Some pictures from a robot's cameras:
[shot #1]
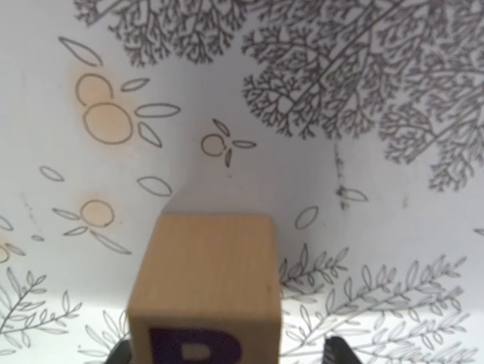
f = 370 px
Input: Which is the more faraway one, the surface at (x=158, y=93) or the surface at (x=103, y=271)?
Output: The surface at (x=103, y=271).
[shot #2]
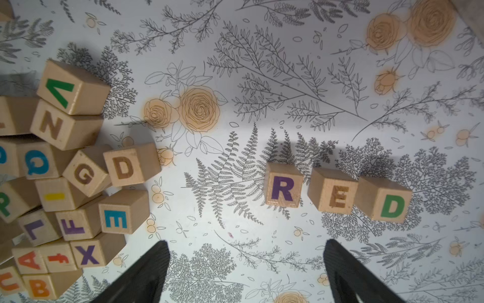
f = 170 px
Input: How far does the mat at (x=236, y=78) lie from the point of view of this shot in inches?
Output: About 6.1 inches.
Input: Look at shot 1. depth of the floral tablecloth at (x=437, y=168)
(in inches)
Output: About 3.4 inches.
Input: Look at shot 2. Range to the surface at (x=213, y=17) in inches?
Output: About 5.8 inches.
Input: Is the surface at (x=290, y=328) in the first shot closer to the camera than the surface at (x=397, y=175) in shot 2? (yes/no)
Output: Yes.
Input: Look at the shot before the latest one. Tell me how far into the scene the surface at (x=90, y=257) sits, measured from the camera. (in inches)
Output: About 4.0 inches.
